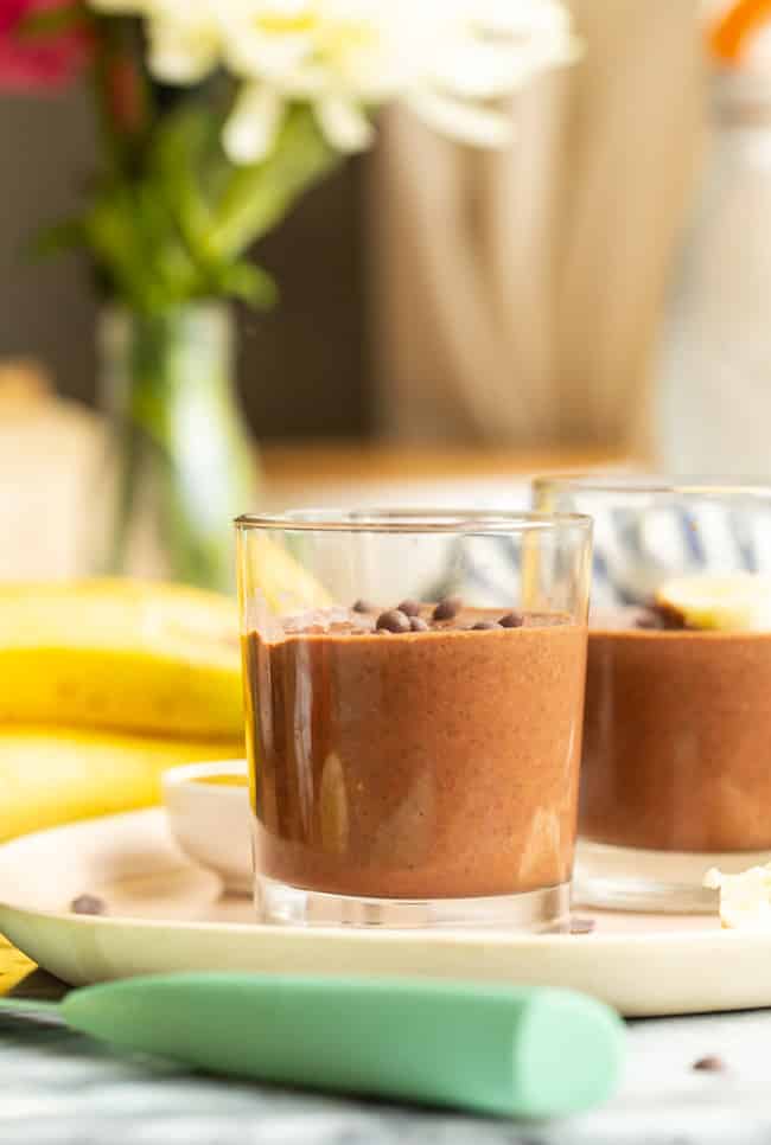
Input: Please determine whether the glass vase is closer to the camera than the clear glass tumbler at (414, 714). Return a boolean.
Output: False
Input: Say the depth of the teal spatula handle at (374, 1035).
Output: 54.9 centimeters.
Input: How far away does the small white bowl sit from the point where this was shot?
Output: 74.0 centimeters.
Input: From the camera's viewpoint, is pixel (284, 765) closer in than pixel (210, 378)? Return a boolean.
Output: True
